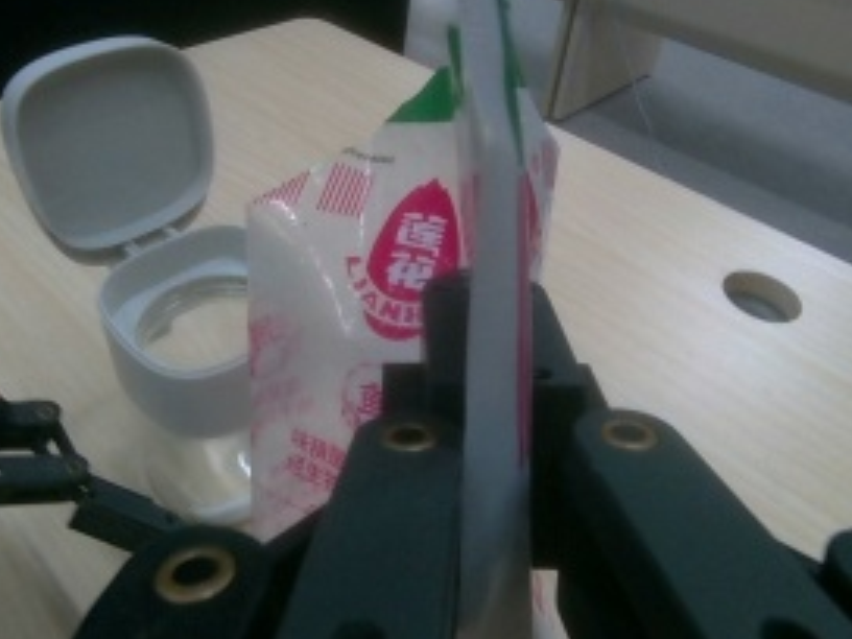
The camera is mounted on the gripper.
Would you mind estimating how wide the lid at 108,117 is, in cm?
About 7.4 cm.
